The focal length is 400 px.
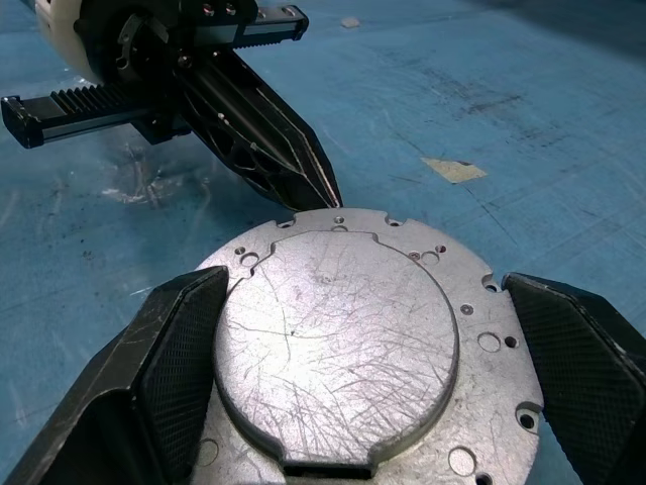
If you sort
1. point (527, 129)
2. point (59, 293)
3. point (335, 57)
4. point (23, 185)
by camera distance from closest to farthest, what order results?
point (59, 293) → point (23, 185) → point (527, 129) → point (335, 57)

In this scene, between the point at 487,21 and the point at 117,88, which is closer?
the point at 117,88

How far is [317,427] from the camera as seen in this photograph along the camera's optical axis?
71mm

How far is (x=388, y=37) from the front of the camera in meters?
0.385

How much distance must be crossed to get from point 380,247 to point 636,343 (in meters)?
0.054

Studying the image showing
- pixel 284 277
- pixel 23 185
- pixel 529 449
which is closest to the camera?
pixel 529 449

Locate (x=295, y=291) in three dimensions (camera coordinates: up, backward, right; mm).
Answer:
(-12, -94, -5)

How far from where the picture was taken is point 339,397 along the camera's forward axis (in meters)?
0.075

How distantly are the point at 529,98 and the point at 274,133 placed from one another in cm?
26.0

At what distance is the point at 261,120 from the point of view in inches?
5.41

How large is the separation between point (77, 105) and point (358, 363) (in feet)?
0.375

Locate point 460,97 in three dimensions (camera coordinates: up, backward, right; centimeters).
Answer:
(10.9, -29.9, 10.9)

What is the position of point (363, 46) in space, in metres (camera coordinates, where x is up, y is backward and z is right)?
(0.179, -0.364, 0.044)

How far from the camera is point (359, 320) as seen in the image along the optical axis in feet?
0.285

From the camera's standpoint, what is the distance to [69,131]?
12.3 centimetres

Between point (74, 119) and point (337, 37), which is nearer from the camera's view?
point (74, 119)

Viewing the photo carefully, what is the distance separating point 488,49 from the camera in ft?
1.250

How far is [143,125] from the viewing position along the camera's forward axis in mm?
150

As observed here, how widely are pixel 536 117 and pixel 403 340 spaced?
0.270m

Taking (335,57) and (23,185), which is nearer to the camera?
(23,185)

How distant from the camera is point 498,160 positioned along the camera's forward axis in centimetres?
23.7

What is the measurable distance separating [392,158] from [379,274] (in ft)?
0.492

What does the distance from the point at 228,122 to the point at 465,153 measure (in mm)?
160
